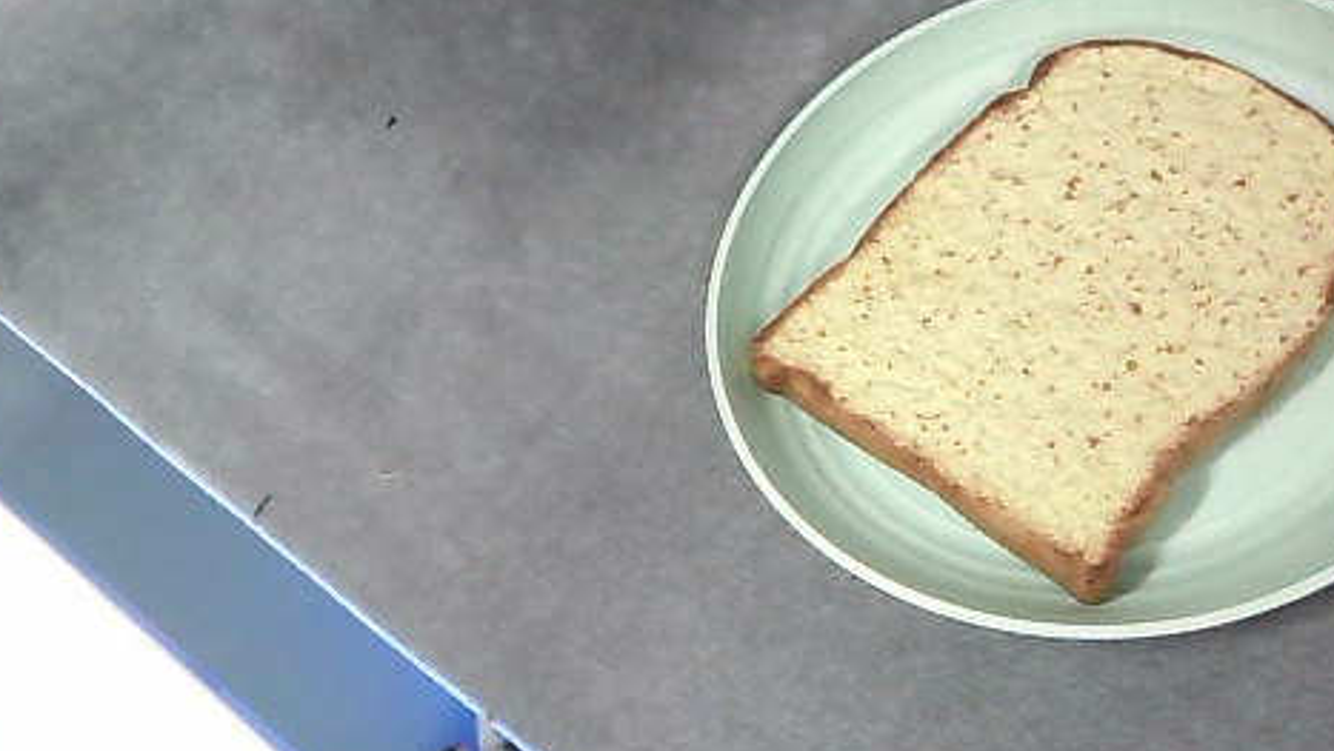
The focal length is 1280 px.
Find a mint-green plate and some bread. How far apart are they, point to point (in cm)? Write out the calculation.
Mint-green plate: at (1269, 521), depth: about 32.3 cm
Bread: at (1104, 272), depth: about 34.3 cm
Difference across the image: about 7.3 cm
Depth difference = 34.3 - 32.3 = 2.0 cm
Straight-line distance = sqrt(difference across the image^2 + depth difference^2) = sqrt(7.3^2 + 2.0^2) = 7.6 cm
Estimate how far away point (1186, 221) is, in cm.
34.0
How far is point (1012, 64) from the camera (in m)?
0.38
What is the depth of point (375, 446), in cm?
43.9
